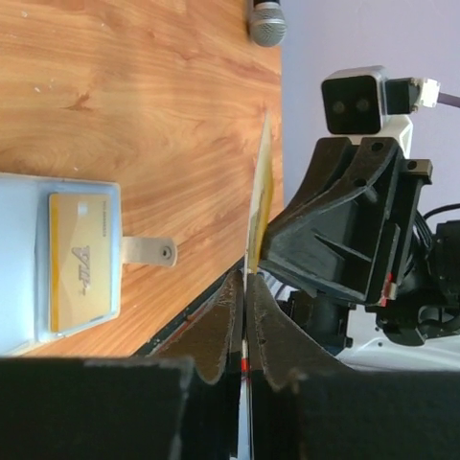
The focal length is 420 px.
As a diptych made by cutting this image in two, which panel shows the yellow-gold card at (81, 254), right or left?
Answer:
left
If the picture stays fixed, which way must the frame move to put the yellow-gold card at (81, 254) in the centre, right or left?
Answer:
left
